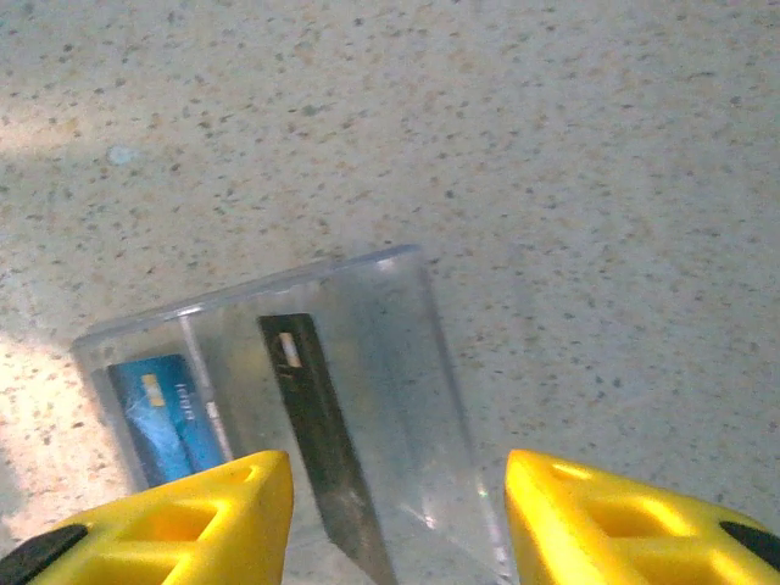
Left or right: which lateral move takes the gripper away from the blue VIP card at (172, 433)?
right
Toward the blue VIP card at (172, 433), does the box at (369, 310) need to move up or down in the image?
down
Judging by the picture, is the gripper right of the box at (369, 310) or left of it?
right
